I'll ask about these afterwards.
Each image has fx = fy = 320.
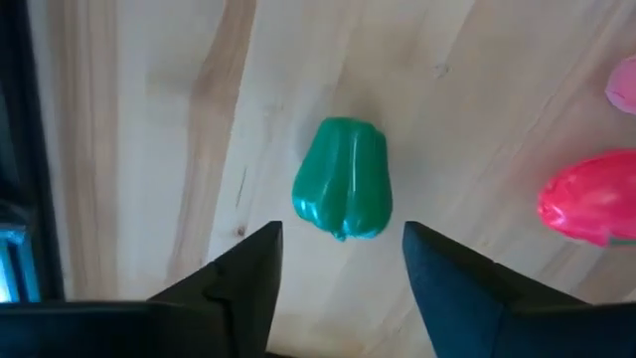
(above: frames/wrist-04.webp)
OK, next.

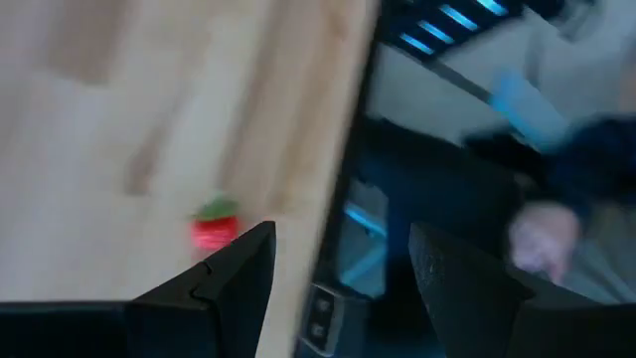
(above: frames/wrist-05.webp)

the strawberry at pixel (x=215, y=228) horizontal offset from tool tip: Left 8.3 cm
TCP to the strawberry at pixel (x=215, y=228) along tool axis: 10.1 cm
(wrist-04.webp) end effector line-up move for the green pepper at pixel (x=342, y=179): Left 0.1 cm, up 0.9 cm
